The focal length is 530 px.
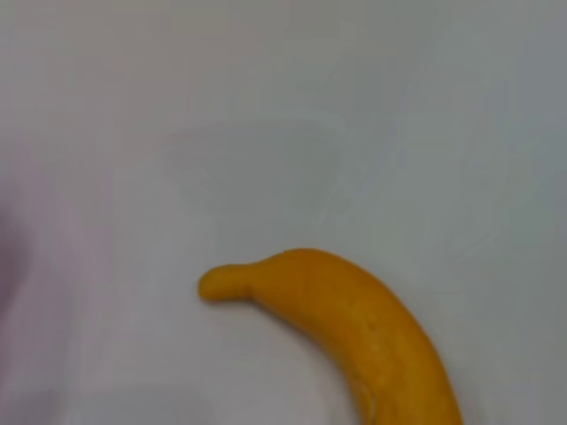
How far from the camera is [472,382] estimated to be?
0.247 metres

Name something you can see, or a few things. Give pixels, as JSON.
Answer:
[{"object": "banana", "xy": [354, 332]}]

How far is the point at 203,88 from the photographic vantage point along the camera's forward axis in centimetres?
35.6

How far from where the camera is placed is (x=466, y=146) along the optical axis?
327 mm

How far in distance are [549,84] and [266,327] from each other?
0.251 meters

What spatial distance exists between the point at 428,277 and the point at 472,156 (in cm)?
9.1

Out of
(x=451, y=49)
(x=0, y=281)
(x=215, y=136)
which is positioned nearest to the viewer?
(x=0, y=281)

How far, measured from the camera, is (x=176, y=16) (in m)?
0.401

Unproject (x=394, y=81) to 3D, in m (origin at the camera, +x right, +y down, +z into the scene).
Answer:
(0.070, -0.089, 0.360)

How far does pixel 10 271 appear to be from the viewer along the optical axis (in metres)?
0.278

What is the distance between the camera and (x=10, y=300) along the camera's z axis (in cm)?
26.8

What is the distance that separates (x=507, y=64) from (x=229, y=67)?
19.0cm

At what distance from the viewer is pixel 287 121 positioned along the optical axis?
0.339 m

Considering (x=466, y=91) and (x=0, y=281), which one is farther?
(x=466, y=91)

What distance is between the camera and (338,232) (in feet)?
0.954

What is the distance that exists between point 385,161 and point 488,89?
9.6cm

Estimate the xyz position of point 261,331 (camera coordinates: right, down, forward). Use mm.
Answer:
(-13, 57, 259)

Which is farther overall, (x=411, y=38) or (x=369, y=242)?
(x=411, y=38)
